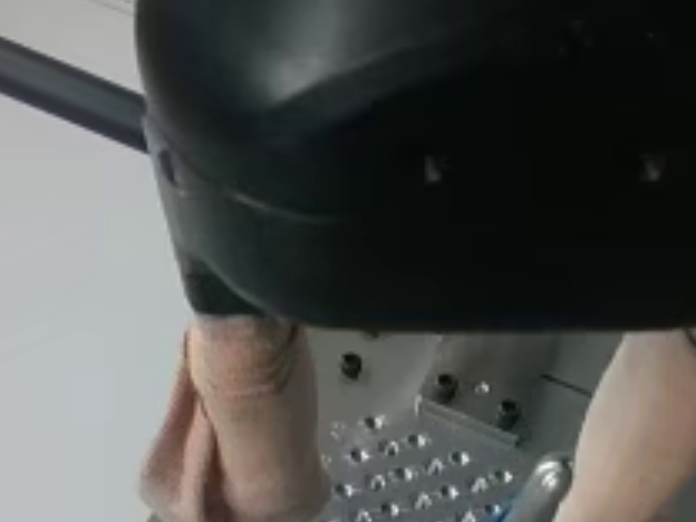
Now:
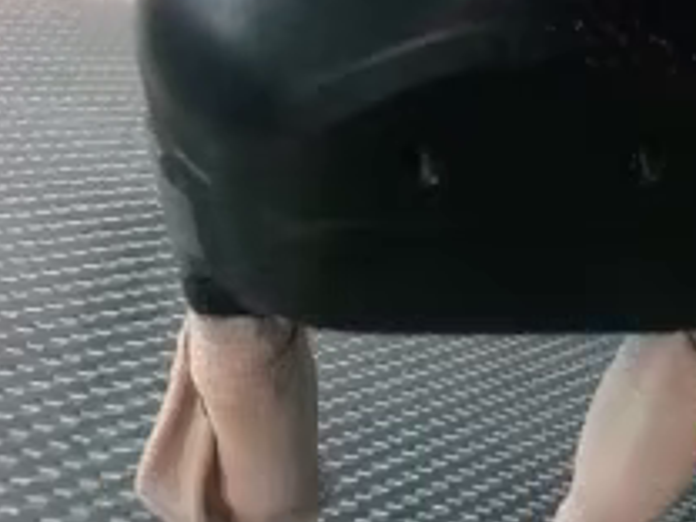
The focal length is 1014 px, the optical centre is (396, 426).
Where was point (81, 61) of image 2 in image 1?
out of view
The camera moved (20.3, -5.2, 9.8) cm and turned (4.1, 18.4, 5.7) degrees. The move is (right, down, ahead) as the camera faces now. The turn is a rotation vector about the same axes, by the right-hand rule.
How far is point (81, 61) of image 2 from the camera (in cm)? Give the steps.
Same point in image 1: out of view, so can't triangulate
Depth by eye ≈ 82.6 cm
